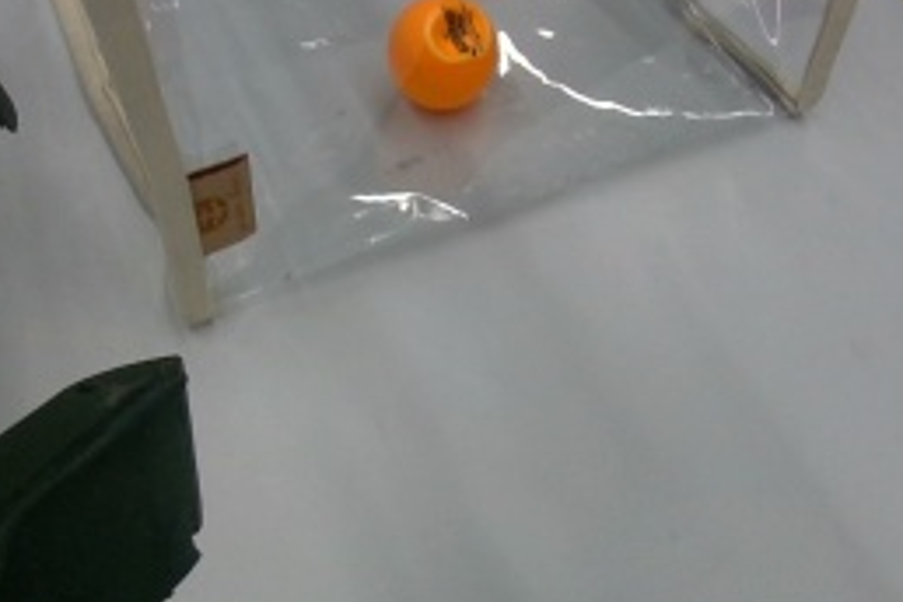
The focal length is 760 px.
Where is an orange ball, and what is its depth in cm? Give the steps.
Location: (442, 43)
Opposite edges: (390, 52), (495, 52)
Size in pixels = 495 - 390 = 105 px
Physical size ≈ 3.8 cm
Distance from the camera = focal length × physical size / size in pixels = 760 × 3.8 / 105 = 27.5 cm
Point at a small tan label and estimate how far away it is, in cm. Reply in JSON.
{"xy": [225, 180], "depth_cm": 19.9}
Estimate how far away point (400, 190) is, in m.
0.27
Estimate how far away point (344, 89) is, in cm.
29.2
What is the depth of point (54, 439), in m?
0.07
